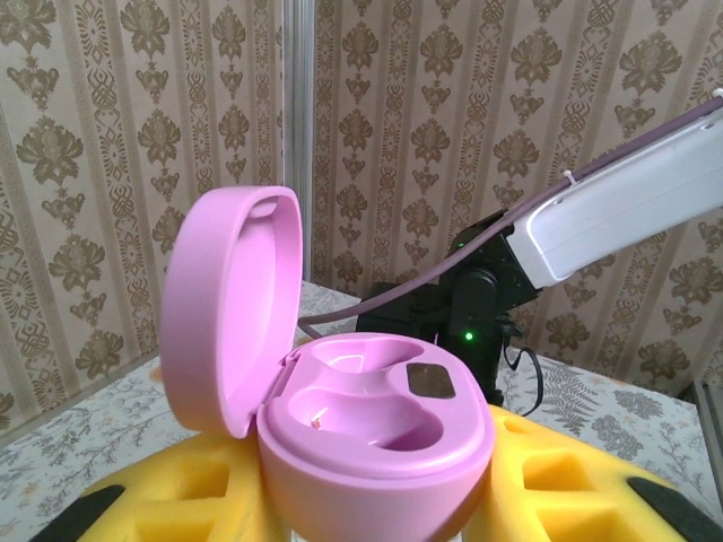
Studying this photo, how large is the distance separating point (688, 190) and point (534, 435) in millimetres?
279

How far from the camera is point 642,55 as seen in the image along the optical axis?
1.836 ft

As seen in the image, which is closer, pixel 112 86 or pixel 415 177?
pixel 112 86

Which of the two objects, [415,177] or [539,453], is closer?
[539,453]

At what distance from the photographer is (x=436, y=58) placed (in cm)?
67.9

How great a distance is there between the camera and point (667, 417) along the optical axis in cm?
58.7

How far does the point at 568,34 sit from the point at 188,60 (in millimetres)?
521

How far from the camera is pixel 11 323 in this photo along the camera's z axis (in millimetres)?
490

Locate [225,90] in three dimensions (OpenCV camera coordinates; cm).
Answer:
(-21.6, -27.9, 67.6)

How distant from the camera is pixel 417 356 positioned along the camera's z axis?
97 millimetres

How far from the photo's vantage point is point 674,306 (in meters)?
0.638

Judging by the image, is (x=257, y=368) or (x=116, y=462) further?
(x=116, y=462)

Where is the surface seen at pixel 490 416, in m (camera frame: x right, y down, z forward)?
(0.022, 0.026, 0.078)

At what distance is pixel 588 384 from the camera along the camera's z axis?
63.9 cm

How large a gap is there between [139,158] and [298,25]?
36.6cm

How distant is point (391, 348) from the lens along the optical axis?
4.21 inches

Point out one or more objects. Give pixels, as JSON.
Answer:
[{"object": "case", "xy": [373, 446]}]

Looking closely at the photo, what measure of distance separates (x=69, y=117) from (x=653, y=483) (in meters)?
0.603
